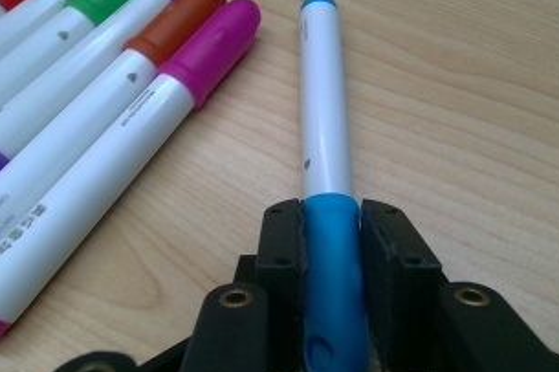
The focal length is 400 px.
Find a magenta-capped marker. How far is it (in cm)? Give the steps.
Pixel: (202, 61)
Endpoints: (199, 30), (233, 63)
Span in pixels = √((233 - 199)² + (63 - 30)²) = 47 px
Physical span ≈ 1.5 cm
Distance from the camera = focal length × physical span / span in pixels = 400 × 1.5 / 47 = 12.8 cm
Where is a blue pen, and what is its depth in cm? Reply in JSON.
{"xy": [334, 312], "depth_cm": 8.0}
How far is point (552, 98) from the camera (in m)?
0.144
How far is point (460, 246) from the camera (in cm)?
11.7
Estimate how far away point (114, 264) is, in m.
0.113
